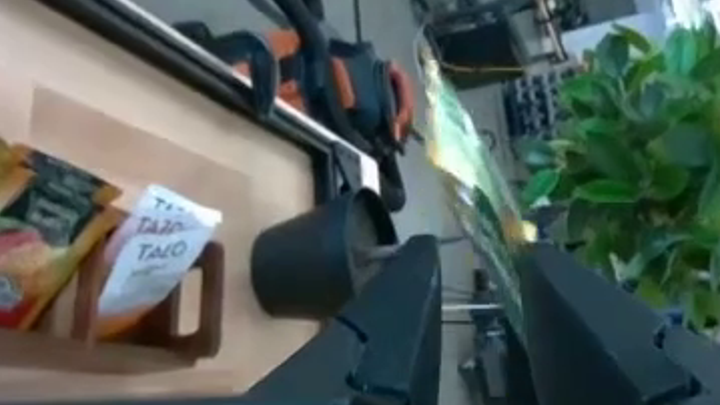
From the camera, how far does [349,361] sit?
67 millimetres

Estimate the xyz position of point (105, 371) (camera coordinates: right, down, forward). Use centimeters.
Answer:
(-14.2, 9.5, 39.0)

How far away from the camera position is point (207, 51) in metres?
0.592

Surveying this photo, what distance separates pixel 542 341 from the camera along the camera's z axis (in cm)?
9.1

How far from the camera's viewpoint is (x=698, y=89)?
15.39 inches

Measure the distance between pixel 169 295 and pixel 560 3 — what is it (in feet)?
15.299

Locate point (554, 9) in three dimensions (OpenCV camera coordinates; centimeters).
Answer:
(137.9, -137.2, 440.5)

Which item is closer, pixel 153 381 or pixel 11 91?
pixel 11 91

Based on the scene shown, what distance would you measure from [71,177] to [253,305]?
0.259 m

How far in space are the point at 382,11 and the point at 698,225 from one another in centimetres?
359.9

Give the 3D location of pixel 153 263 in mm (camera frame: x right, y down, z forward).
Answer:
(-110, 32, 368)

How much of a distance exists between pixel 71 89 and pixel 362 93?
1314 mm

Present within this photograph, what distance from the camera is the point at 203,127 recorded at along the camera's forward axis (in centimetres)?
54.0

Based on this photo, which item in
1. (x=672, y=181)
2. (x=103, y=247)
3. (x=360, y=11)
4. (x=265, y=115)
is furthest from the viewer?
(x=360, y=11)

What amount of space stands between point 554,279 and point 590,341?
0.62 inches

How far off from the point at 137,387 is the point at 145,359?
62mm

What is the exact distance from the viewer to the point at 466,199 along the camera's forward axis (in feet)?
0.462

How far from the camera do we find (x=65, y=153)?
40.9 centimetres

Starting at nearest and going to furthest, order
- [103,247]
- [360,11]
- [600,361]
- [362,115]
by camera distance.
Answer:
[600,361], [103,247], [362,115], [360,11]

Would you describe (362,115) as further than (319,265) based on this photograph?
Yes

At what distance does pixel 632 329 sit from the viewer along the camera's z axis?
0.072 metres

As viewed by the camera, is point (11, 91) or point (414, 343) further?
point (11, 91)

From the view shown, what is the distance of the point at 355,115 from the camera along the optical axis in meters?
1.676
